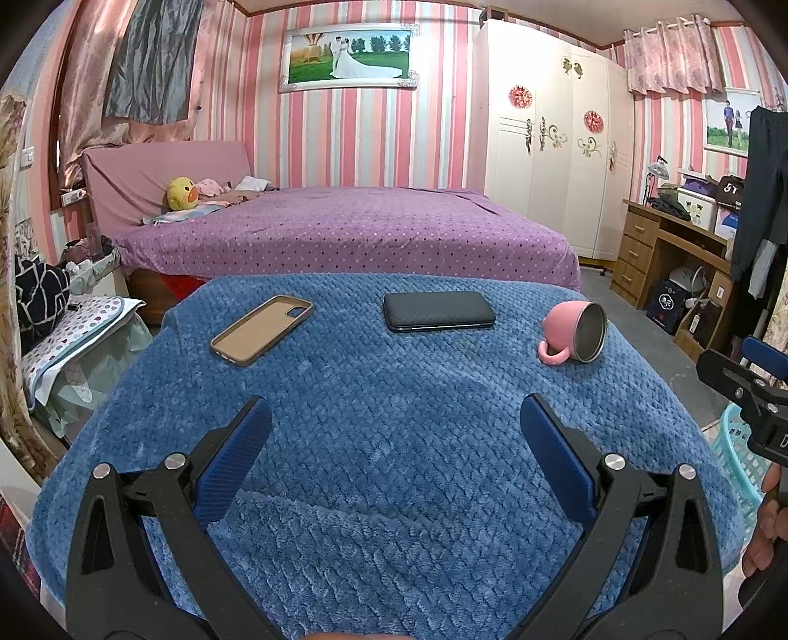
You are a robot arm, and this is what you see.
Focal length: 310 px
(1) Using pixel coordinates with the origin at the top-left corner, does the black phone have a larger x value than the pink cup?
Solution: No.
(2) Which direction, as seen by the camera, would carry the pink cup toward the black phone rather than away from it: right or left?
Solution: Left.
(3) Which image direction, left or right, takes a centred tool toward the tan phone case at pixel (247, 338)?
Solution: Left.
